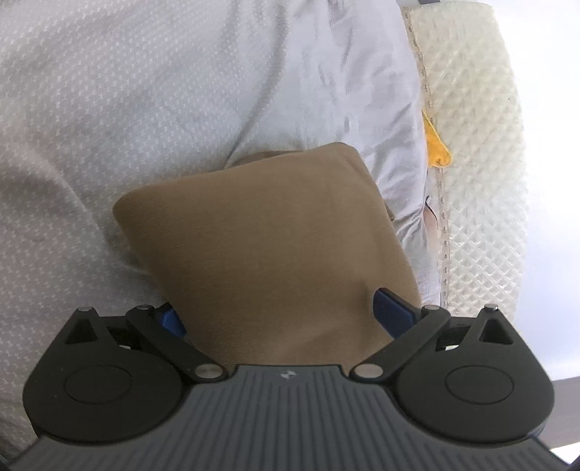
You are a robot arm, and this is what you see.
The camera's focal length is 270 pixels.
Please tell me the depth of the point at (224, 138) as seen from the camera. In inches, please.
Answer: 8.6
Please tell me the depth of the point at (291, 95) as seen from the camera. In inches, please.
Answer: 12.2
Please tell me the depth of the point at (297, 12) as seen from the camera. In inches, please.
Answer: 13.0
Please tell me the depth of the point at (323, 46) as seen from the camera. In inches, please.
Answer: 15.7
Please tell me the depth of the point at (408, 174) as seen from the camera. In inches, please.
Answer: 24.0
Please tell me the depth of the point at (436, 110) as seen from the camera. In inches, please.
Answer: 31.0
